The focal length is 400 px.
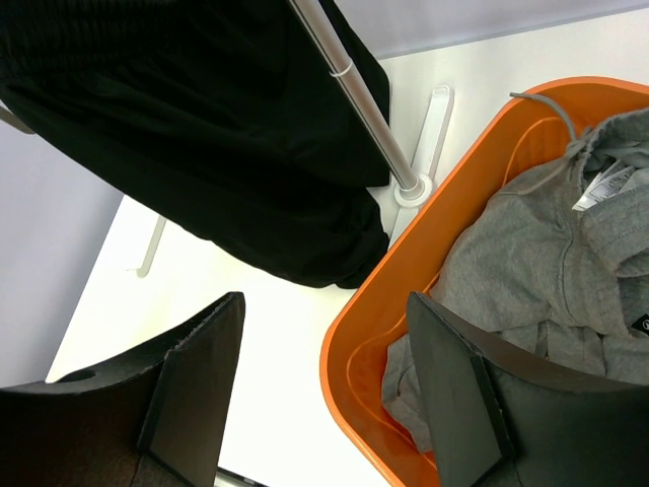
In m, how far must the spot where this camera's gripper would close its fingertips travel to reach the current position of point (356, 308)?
0.228

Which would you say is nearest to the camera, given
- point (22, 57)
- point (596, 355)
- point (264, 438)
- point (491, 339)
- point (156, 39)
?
point (491, 339)

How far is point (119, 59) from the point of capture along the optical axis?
0.287m

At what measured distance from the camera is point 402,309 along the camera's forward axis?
0.438m

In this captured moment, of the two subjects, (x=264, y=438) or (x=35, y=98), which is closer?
(x=35, y=98)

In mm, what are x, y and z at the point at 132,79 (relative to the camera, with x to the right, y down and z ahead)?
(-150, -128, 300)

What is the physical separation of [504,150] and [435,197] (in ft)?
0.342

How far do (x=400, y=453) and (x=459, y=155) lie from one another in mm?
405

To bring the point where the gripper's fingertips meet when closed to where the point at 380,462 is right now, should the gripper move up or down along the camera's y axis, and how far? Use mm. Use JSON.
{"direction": "down", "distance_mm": 145}

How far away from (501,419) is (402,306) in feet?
1.213

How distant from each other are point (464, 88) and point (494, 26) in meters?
0.126

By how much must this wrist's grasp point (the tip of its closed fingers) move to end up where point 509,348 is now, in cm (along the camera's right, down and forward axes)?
(4.3, 0.4, -5.9)

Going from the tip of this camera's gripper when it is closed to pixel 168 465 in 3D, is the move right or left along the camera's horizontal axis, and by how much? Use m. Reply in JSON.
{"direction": "left", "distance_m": 0.031}

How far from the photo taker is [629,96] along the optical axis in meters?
0.337

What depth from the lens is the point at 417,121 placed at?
0.627 metres

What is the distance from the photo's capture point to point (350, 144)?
1.704ft

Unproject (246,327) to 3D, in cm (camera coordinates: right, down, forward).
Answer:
(-12.6, 12.2, 61.2)

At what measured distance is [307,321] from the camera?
57.0cm

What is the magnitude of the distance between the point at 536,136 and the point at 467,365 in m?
0.403

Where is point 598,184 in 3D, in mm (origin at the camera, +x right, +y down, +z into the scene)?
(227, -54, 330)

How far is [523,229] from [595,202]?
0.081 meters

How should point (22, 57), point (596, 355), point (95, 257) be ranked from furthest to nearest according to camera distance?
point (95, 257), point (596, 355), point (22, 57)

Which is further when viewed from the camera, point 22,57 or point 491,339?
point 22,57

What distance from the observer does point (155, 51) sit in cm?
30.7

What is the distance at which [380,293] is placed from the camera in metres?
0.388

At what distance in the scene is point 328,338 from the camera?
1.185 feet

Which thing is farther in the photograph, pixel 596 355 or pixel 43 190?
pixel 43 190
